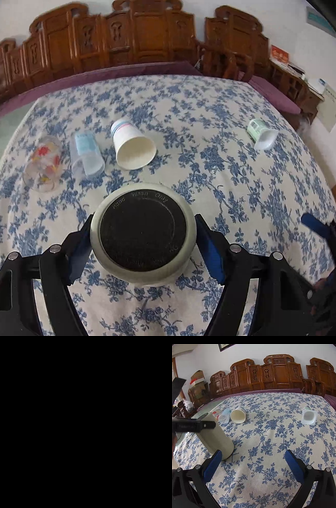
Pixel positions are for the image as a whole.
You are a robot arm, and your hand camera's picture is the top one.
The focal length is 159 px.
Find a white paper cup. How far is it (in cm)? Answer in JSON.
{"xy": [132, 147], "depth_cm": 25.6}
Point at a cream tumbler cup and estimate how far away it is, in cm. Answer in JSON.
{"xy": [144, 234], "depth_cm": 8.9}
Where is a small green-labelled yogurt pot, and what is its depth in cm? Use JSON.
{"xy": [262, 133], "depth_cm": 27.8}
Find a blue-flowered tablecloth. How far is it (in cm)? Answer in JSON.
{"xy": [237, 181], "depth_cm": 26.6}
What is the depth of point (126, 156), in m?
0.26
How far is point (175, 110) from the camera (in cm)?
39.4
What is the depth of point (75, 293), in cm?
16.7
